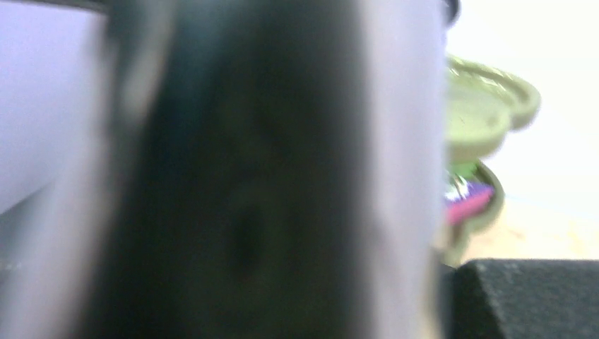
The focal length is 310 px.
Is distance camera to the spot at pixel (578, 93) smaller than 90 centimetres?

yes

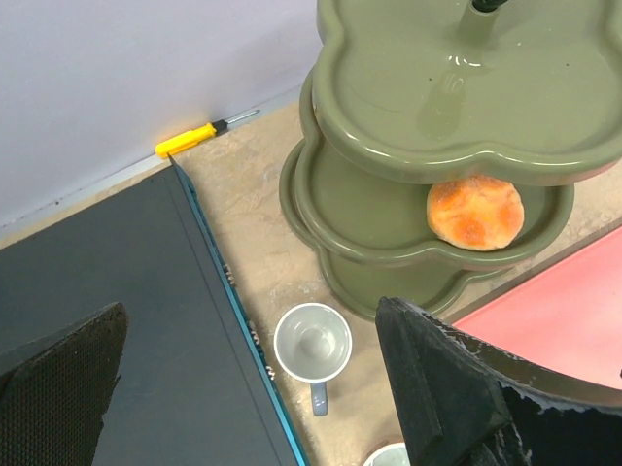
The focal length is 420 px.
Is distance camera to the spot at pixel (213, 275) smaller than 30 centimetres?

no

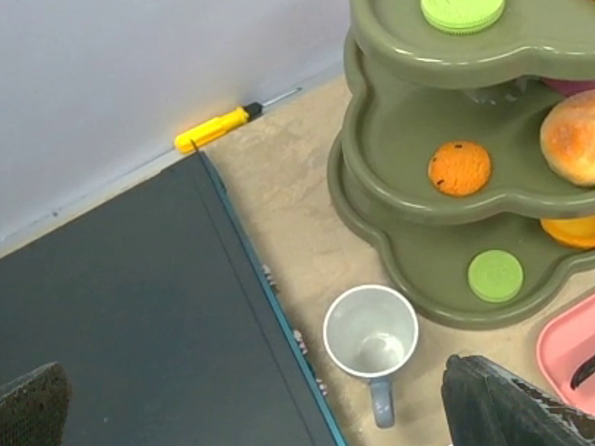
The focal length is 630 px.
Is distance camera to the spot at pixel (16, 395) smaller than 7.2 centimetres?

no

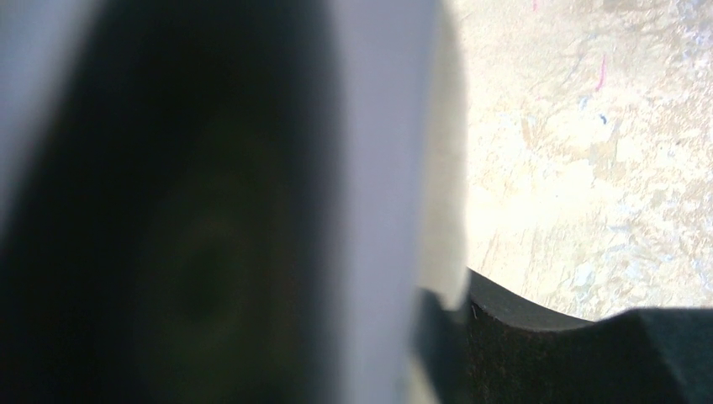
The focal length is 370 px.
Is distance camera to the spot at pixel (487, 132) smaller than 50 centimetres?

yes

